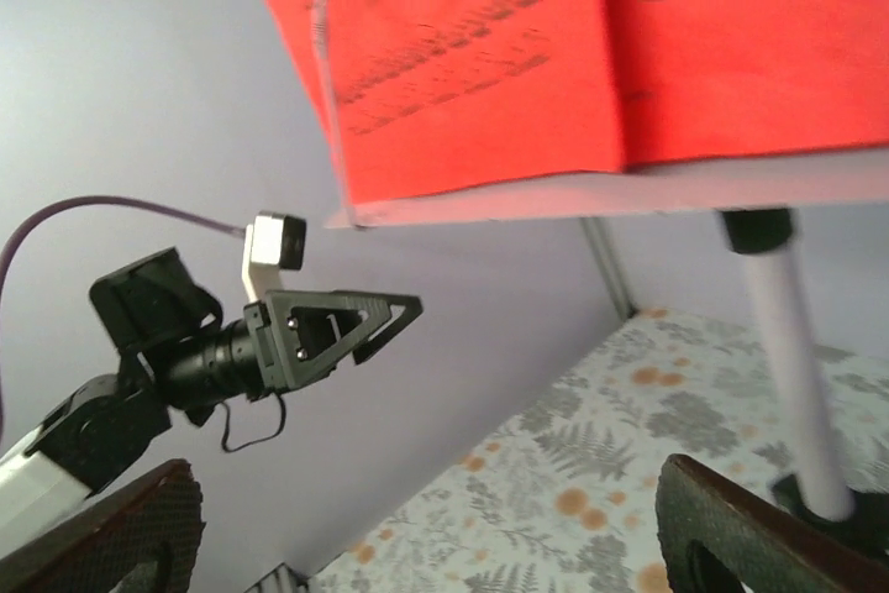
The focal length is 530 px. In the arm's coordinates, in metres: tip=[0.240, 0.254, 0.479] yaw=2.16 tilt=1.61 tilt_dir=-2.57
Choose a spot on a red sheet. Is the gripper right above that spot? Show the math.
Red sheet: at (498, 89)
Going straight down, the gripper lands: below the image
Offset right in the image ≈ 0.048 m
Offset up in the image ≈ 0.128 m
Image right, in the arm's axes = (cos(yaw), sin(yaw)) = (cos(2.16), sin(2.16)) = (-0.556, 0.831)
Image up, in the arm's axes = (-sin(yaw), cos(yaw)) = (-0.831, -0.556)
Move = offset right * image right + offset up * image up = 0.048 * (-0.556, 0.831) + 0.128 * (-0.831, -0.556) = (-0.133, -0.031) m
Target = tip + move = (0.240, 0.254) + (-0.133, -0.031) = (0.107, 0.223) m
Length of the move = sqrt((-0.133)^2 + (-0.031)^2) = 0.137 m
Lined up (within 0.02 m)? 0.137 >= 0.02, so no
